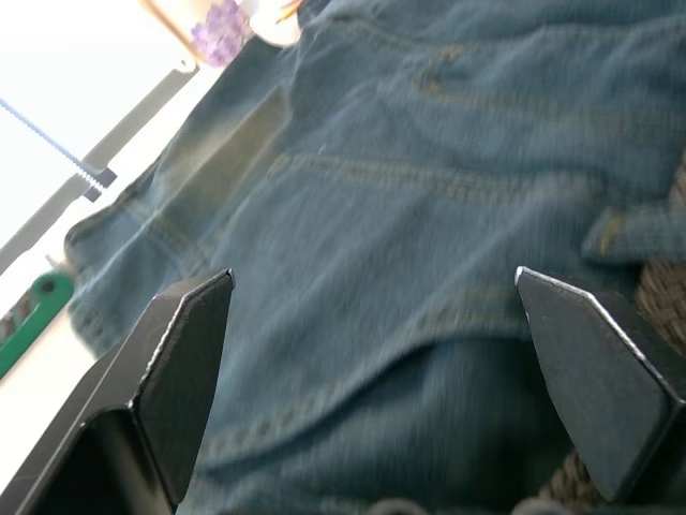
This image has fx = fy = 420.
Where along the depth axis is the surface at [286, 258], counting from the camera? Reply in plain English.

Seen from the camera, the surface at [286, 258] lies at a depth of 0.20 meters.

i need the depth for the surface at [442, 304]
Reply in plain English.

Seen from the camera, the surface at [442, 304] lies at a depth of 0.12 meters.

Please give distance of the surface at [437, 100] from the surface at [434, 391]. Reply in plain English.

The real-world distance between the surface at [437, 100] and the surface at [434, 391] is approximately 0.14 meters.

